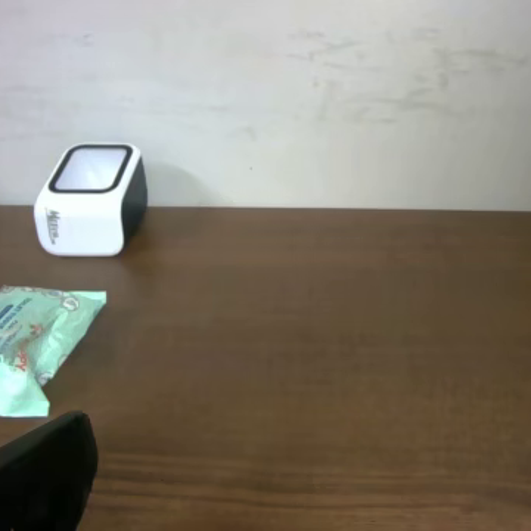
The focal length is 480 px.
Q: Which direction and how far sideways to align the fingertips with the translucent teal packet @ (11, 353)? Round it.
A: 21 centimeters left
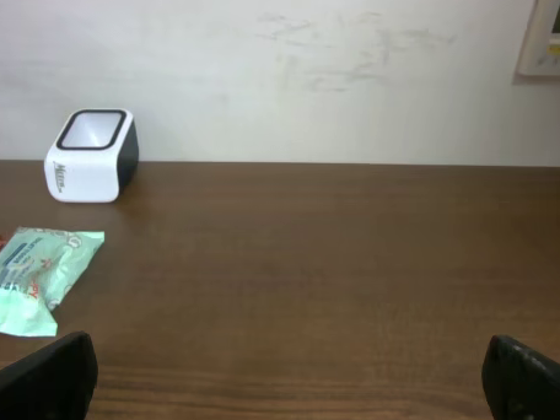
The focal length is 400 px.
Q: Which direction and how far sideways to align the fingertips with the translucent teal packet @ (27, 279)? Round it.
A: 21 centimeters left
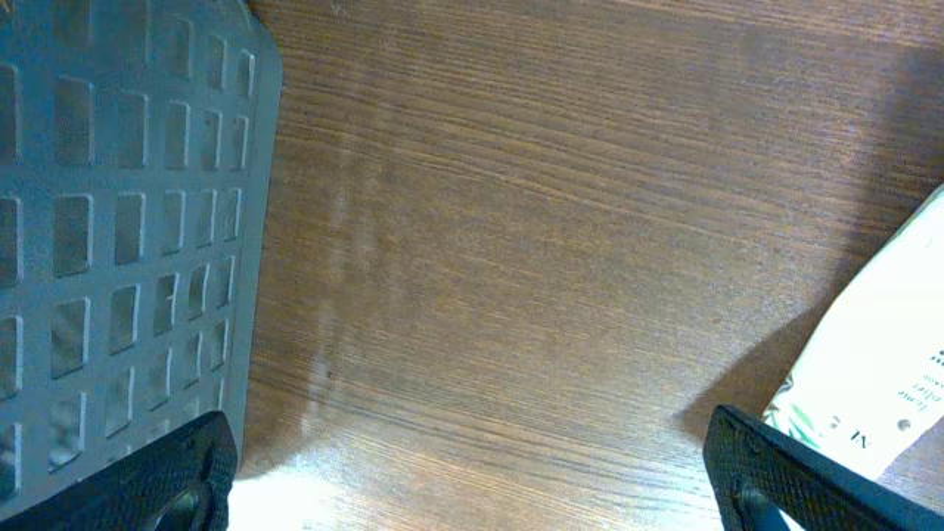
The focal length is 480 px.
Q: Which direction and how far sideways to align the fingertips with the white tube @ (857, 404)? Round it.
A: 20 centimeters right
